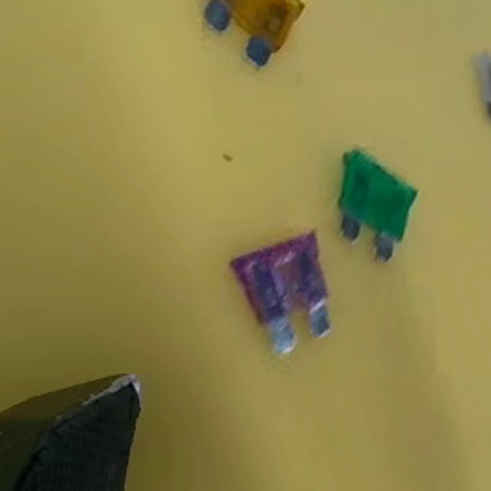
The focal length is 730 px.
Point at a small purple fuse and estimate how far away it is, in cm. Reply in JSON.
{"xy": [279, 275], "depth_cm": 13.2}
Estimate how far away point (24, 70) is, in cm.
11.3
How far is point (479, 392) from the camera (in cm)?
16.7
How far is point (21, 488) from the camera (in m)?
0.07
